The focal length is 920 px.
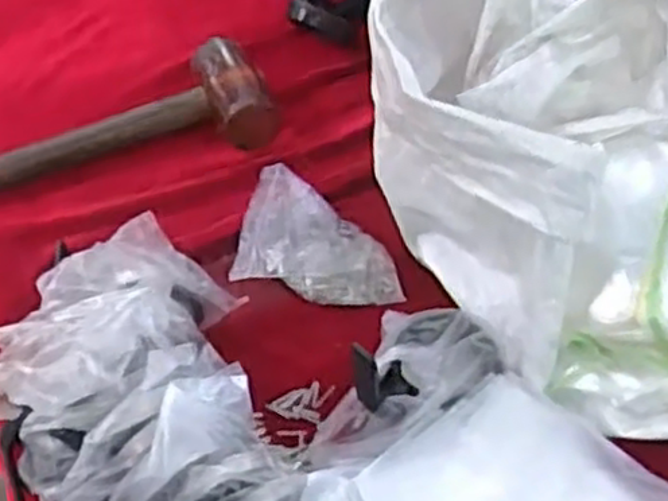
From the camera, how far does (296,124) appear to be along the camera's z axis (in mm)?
793

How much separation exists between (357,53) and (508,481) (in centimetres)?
46.4

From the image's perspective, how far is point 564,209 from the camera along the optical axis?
0.574 meters

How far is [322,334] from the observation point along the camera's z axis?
66.4cm

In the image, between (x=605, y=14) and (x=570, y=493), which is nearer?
(x=570, y=493)

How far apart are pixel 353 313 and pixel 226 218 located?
133 millimetres

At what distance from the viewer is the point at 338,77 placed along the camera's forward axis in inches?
33.87

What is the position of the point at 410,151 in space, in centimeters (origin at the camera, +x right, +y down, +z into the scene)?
(5.4, -7.0, 65.0)

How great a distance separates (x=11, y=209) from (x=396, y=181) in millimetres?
320

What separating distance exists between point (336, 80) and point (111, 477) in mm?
467

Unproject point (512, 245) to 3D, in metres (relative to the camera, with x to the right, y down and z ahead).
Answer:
(0.123, -0.003, 0.637)

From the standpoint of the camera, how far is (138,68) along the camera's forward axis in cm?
87.6

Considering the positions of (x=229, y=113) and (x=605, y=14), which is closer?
(x=605, y=14)

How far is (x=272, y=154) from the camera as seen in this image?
0.779 metres

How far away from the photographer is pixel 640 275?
0.588 meters

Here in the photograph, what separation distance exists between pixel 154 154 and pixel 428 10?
0.260 metres

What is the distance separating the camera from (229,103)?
0.765 metres

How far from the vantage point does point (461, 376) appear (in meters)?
0.599

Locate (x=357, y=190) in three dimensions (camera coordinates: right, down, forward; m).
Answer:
(0.019, -0.049, 0.758)

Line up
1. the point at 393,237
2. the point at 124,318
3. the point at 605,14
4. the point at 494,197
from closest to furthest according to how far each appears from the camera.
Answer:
the point at 124,318 < the point at 494,197 < the point at 605,14 < the point at 393,237

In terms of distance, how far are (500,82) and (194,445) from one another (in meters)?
0.329

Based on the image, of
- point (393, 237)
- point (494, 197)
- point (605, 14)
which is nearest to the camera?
point (494, 197)

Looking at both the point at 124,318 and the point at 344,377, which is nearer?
the point at 124,318
